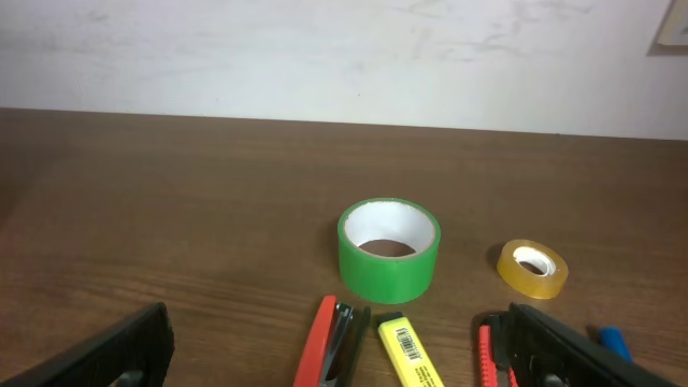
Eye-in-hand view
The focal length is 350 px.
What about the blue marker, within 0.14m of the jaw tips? no
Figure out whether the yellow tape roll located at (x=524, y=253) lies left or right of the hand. right
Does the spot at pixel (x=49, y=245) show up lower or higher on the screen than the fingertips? higher
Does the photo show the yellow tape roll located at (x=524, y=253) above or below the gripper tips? above
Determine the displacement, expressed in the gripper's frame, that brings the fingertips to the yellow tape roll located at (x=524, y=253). 0.170m to the right, 0.115m down and 0.201m forward
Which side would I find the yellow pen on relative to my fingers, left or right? right
